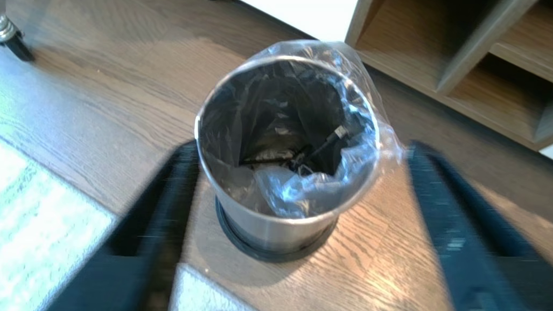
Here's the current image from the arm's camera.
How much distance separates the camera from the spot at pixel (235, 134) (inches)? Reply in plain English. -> In camera coordinates, the spot at pixel (235, 134) has a depth of 17.8in.
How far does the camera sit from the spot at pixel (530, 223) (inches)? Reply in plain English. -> In this image, the depth of the spot at pixel (530, 223) is roughly 25.8in.
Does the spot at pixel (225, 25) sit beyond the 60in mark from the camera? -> no
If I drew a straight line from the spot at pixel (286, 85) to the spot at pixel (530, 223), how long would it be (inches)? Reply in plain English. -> The distance from the spot at pixel (286, 85) to the spot at pixel (530, 223) is 22.1in.
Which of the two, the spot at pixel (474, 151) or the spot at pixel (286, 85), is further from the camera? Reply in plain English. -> Between the spot at pixel (286, 85) and the spot at pixel (474, 151), the one that lies farther from the camera is the spot at pixel (474, 151).
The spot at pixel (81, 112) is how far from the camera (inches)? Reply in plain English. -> The estimated depth of the spot at pixel (81, 112) from the camera is 27.6in.
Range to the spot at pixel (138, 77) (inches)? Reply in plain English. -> The spot at pixel (138, 77) sits 29.1in from the camera.
